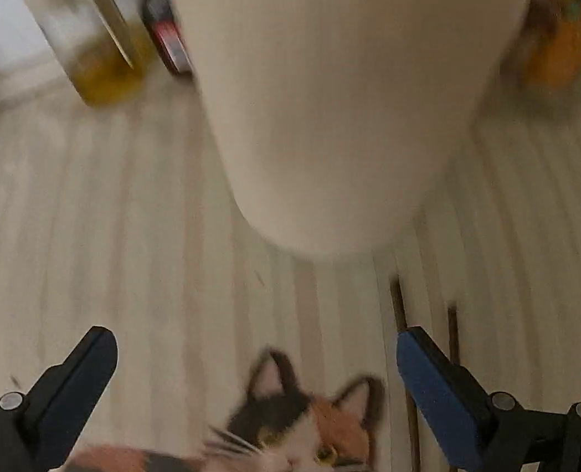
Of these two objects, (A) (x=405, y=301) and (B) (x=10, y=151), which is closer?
(A) (x=405, y=301)

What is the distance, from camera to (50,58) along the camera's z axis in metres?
0.295

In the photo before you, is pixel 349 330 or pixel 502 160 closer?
pixel 349 330

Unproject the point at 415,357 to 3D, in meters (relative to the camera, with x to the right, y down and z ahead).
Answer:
(0.039, 0.037, 0.095)

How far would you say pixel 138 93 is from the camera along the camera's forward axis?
1.010ft

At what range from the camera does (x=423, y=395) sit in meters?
0.086

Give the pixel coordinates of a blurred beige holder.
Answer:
(341, 75)

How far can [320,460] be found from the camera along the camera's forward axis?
0.636 feet

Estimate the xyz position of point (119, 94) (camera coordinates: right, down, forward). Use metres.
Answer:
(-0.176, -0.148, 0.299)

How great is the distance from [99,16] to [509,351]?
1.377 feet

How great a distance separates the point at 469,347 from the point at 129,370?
252 mm

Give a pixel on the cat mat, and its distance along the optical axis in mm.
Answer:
[252, 456], 195 mm

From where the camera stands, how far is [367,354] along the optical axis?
0.220m

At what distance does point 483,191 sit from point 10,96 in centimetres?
57.0

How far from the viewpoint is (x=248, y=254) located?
9.71 inches

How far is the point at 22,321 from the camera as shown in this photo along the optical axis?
227 mm

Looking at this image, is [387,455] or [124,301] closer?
[387,455]

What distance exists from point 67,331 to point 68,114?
0.791ft

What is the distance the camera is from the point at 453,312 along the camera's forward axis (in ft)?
0.742
